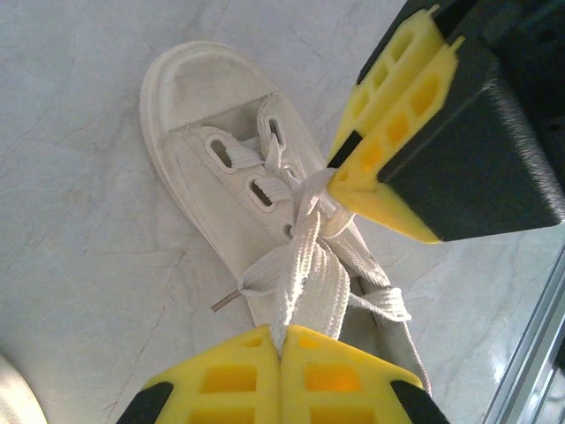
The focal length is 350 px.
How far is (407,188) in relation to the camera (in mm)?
94

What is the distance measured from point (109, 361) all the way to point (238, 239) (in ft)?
0.361

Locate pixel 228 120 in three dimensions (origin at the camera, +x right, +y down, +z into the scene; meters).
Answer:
(-0.028, -0.052, 0.196)

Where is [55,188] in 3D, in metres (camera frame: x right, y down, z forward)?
(-0.133, -0.015, 0.206)

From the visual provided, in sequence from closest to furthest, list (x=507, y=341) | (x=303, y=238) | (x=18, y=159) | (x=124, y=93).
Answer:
1. (x=303, y=238)
2. (x=18, y=159)
3. (x=124, y=93)
4. (x=507, y=341)

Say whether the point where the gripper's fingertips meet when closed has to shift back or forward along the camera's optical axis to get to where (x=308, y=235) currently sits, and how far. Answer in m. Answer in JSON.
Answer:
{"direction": "forward", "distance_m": 0.031}

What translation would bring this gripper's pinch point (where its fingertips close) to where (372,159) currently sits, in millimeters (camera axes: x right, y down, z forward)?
(28, -51, 12)

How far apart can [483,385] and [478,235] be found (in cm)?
26.0

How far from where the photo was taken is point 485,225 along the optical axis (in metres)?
0.102

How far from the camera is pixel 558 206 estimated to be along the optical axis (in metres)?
0.094

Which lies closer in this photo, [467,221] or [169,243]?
[467,221]

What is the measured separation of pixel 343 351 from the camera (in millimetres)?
74

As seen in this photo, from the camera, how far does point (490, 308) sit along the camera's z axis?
0.304 m

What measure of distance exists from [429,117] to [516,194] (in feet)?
0.108

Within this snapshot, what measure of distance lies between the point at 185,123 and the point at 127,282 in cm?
10.4

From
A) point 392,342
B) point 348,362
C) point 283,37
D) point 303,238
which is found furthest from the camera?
point 283,37

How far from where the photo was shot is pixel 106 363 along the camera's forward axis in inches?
8.08

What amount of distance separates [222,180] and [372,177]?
10.6 cm

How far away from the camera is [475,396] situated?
0.289 metres

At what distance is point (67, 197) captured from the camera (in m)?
0.208

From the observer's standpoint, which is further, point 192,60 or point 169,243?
point 169,243

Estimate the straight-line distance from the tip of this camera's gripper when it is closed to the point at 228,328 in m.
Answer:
0.147

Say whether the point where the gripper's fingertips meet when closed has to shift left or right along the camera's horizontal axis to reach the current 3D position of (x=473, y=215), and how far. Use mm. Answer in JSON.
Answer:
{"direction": "right", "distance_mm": 56}

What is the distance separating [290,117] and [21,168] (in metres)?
0.162

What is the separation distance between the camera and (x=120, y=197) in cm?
21.7

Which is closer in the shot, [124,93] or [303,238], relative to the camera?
[303,238]

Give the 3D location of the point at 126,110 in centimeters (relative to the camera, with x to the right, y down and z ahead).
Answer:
(-9.8, -6.6, 22.4)
